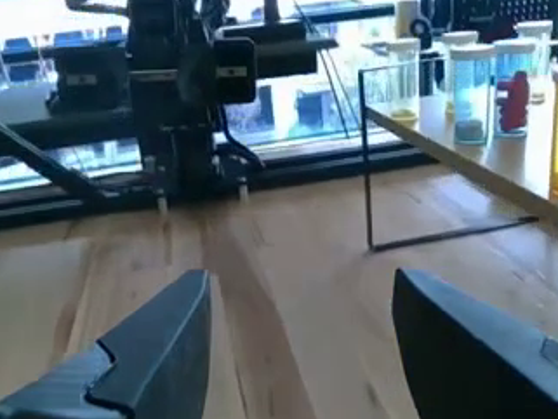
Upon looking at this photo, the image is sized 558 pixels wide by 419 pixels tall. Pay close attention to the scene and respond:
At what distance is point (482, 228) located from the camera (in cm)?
58.8

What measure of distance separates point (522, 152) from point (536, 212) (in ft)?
0.248

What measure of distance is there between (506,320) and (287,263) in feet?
1.550

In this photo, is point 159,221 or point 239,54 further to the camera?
point 159,221

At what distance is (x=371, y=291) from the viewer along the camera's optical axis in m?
0.495

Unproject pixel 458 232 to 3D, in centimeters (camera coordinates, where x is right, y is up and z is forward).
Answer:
(18.3, -2.3, 58.4)

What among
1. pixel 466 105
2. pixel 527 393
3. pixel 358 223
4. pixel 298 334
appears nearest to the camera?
pixel 527 393

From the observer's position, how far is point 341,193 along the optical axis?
71.5 cm

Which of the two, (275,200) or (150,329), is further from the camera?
(275,200)

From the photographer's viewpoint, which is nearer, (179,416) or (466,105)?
(179,416)

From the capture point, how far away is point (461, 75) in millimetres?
364

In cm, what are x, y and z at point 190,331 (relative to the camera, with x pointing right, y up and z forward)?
(-1.3, -1.8, 8.1)

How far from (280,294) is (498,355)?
435mm

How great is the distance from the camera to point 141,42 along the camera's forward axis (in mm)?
544

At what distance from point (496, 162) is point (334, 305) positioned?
19.5 centimetres

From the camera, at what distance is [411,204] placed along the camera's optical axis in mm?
663

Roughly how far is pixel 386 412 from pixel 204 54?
0.370m

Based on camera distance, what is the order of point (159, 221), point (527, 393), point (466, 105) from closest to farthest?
1. point (527, 393)
2. point (466, 105)
3. point (159, 221)

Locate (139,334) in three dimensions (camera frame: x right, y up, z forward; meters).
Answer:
(-0.019, -0.017, 0.076)

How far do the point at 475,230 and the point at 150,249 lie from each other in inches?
13.50

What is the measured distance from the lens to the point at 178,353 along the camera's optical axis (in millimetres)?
75

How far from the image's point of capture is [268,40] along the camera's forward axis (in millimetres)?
1117

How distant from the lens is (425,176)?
745 mm
